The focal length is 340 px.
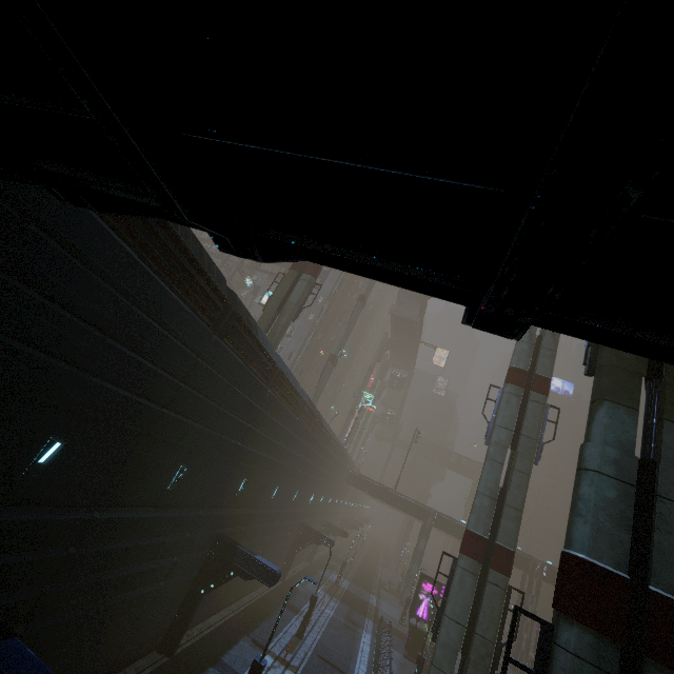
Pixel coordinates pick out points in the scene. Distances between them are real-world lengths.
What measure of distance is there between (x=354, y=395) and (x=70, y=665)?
180 feet

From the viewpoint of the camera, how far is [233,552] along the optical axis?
52.8 feet

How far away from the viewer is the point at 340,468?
1682 inches

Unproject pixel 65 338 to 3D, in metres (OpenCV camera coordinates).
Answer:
(-5.68, 0.03, 7.06)

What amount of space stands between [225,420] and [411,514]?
139 ft

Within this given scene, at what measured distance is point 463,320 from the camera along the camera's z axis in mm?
1503

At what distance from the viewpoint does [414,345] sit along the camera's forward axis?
66.2 meters

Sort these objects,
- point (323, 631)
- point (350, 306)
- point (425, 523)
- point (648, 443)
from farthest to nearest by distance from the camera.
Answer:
point (350, 306)
point (425, 523)
point (323, 631)
point (648, 443)

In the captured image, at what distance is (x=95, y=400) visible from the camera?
8148 mm

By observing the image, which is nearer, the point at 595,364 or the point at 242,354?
the point at 595,364

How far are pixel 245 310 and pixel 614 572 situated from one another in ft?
44.0

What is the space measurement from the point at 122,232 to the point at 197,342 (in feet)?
13.0

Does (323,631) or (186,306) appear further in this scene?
(323,631)

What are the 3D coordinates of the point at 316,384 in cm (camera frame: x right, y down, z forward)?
(-237, 552, 3881)

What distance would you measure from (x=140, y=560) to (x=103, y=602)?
1.35 metres

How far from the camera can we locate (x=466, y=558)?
15.5m

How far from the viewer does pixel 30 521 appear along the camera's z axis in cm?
763

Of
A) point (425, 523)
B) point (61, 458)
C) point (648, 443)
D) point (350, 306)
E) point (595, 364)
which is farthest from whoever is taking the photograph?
point (350, 306)

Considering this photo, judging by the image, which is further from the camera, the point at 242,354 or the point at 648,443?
the point at 242,354

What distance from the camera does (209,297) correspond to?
11.6 meters

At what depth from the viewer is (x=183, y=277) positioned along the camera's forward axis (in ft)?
32.8

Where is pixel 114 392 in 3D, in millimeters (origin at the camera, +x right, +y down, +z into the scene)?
(-5659, 1405, 8562)

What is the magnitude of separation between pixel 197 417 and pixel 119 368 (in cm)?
420
